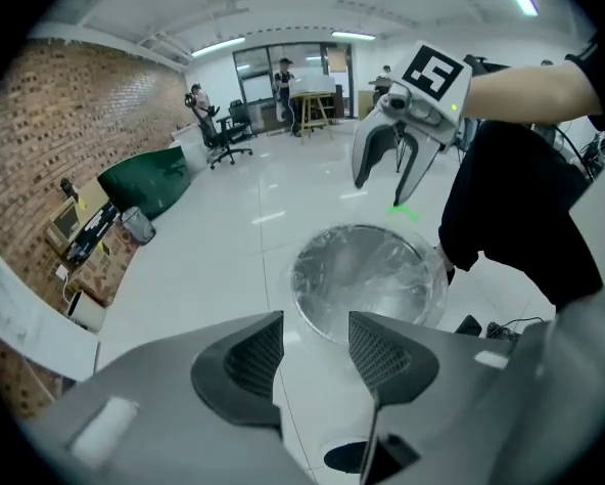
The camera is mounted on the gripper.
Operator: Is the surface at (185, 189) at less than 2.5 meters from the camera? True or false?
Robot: True
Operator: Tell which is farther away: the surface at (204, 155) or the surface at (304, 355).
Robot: The surface at (204, 155)
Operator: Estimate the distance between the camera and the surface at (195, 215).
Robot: Approximately 1.126 meters
